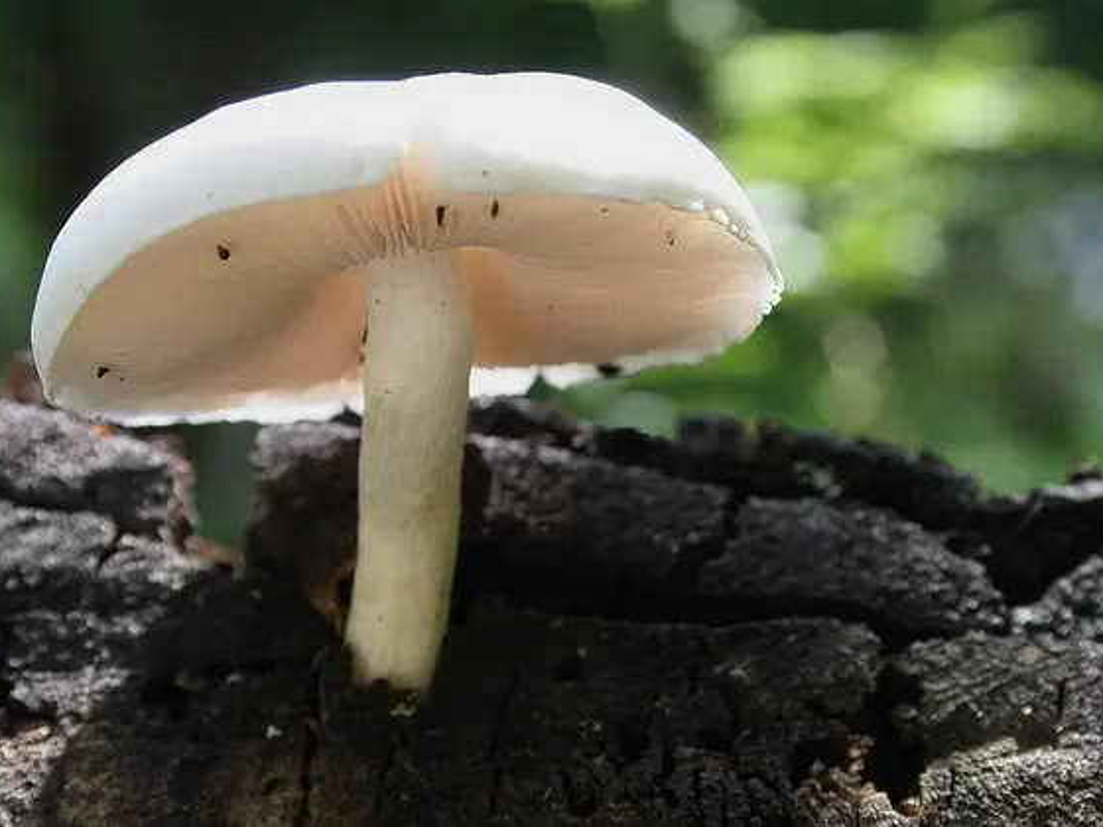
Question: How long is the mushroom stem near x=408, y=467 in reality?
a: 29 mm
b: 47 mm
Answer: b

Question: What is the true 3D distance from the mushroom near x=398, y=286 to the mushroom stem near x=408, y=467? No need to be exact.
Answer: 20 mm

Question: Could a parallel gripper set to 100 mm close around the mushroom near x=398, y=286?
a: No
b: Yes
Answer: b

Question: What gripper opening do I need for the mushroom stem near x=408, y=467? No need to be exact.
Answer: 11 mm

